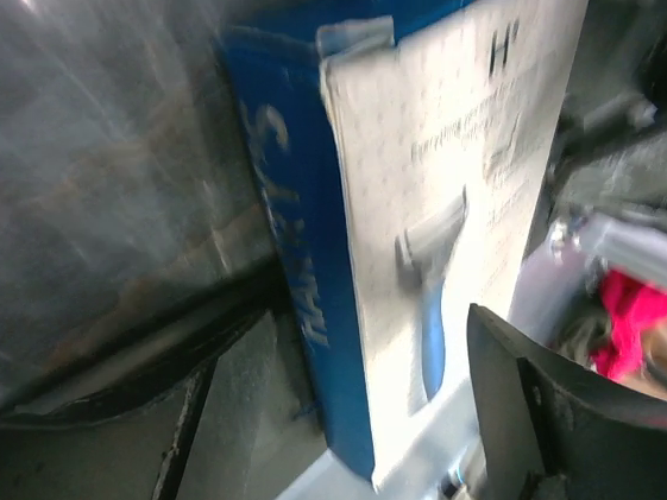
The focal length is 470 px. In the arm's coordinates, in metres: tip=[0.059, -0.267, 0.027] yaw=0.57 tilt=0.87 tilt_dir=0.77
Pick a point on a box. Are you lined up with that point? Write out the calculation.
Box: pixel (397, 111)
Going straight down, the gripper lands at: (366, 319)
Offset right in the picture ≈ -0.003 m
Offset up in the picture ≈ 0.075 m
Picture right, in the arm's axes = (cos(yaw), sin(yaw)) = (cos(0.57), sin(0.57)) = (0.842, 0.540)
Picture up, in the arm's axes = (-sin(yaw), cos(yaw)) = (-0.540, 0.842)
Move = offset right * picture right + offset up * picture up = -0.003 * (0.842, 0.540) + 0.075 * (-0.540, 0.842) = (-0.043, 0.062) m
New position = tip + move = (0.059, -0.267) + (-0.043, 0.062) = (0.016, -0.205) m
Length of the move = sqrt((-0.043)^2 + 0.062^2) = 0.075 m
Lined up (within 0.02 m)? 0.075 >= 0.02, so no
